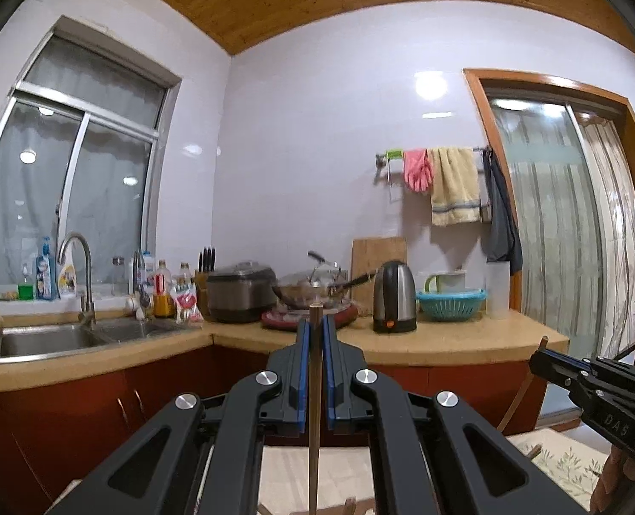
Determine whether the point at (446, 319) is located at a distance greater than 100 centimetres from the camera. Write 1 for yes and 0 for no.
0

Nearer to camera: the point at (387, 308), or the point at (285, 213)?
The point at (387, 308).

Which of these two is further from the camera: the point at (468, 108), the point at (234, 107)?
The point at (234, 107).

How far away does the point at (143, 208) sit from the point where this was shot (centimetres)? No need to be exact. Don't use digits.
One hundred twenty-seven centimetres.

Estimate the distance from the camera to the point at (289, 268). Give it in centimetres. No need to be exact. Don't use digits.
One hundred thirty-eight centimetres.

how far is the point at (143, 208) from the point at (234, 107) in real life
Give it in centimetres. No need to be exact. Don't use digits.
One hundred centimetres.

